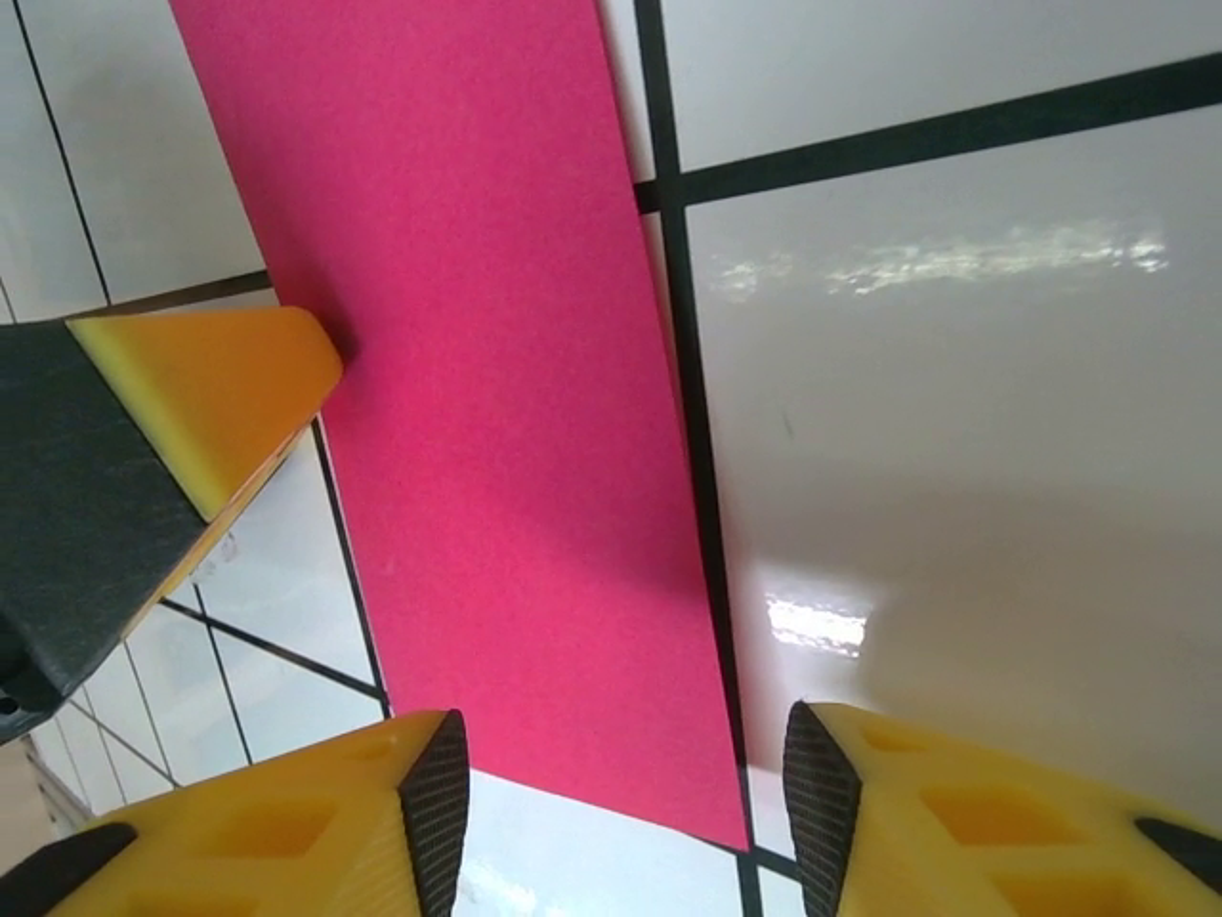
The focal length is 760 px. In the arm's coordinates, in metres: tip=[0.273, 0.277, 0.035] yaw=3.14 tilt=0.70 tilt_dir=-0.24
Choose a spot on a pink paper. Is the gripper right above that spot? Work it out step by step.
Pink paper: pixel (426, 148)
Going straight down, the gripper lands at: (730, 659)
Error right in the image ≈ -0.054 m
Error up in the image ≈ 0.074 m
Image right, in the arm's axes = (cos(yaw), sin(yaw)) = (cos(3.14), sin(3.14)) = (-1.000, 0.002)
Image up, in the arm's axes = (-sin(yaw), cos(yaw)) = (-0.002, -1.000)
Move = error right × image right + error up × image up = -0.054 × (-1.000, 0.002) + 0.074 × (-0.002, -1.000) = (0.054, -0.074) m
Target = tip + move = (0.273, 0.277) + (0.054, -0.074) = (0.327, 0.203) m
Distance to move = √(0.054² + (-0.074)²) = 0.092 m
Lined up (within 0.02 m)? 0.092 ≥ 0.02, so no
